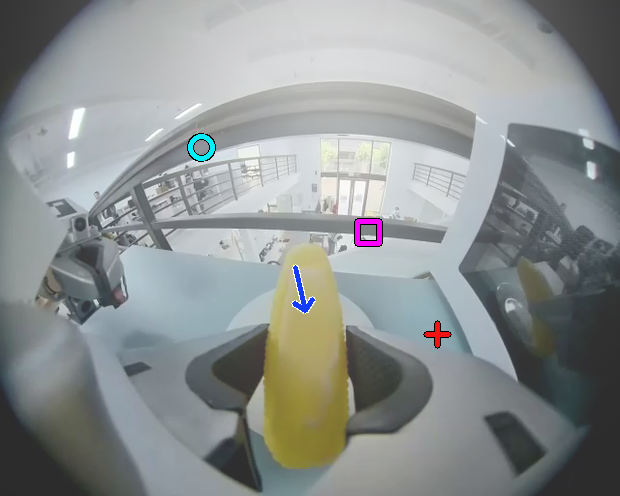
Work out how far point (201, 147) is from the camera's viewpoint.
21.2 centimeters
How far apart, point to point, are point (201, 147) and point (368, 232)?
36.5 centimeters
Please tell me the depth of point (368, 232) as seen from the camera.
25.6 centimeters
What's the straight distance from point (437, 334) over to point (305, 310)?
16.5 centimeters
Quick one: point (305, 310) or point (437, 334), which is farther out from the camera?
point (437, 334)
